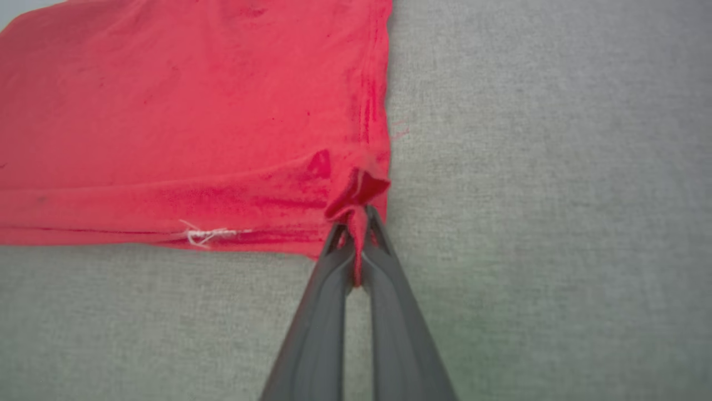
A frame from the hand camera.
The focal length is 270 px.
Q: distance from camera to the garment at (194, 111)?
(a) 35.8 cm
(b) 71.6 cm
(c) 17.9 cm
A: c
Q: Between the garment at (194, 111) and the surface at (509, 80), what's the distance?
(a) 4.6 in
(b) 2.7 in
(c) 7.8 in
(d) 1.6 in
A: c
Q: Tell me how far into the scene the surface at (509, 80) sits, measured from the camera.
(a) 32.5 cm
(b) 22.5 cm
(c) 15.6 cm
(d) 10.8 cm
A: c
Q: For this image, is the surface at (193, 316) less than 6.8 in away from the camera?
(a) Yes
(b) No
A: a
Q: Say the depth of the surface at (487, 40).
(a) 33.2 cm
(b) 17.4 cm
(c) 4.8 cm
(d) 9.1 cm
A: b
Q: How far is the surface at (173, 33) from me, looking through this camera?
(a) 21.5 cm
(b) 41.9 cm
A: a
